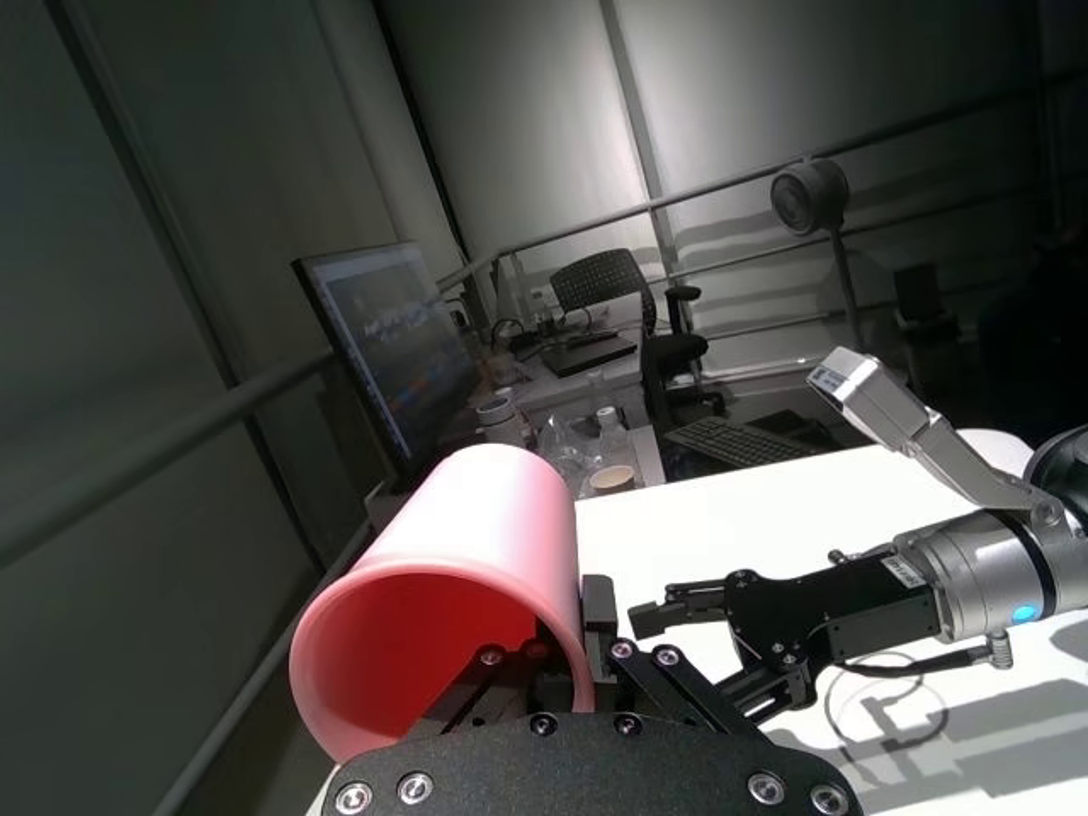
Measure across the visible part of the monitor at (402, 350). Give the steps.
Actual size ≈ 36.3 cm
Edge pixels: (352, 252), (443, 429)
Size in pixels = sqrt((443 - 352)^2 + (429 - 252)^2) = 199 px
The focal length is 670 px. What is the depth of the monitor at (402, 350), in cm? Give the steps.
Distance = focal length * actual size / size in pixels = 670 * 36.3 / 199 = 122.2 cm
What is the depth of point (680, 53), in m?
3.182
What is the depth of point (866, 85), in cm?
303.7
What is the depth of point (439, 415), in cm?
129.2
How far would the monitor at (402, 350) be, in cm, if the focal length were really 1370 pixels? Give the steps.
Distance = focal length * actual size / size in pixels = 1370 * 36.3 / 199 = 249.9 cm
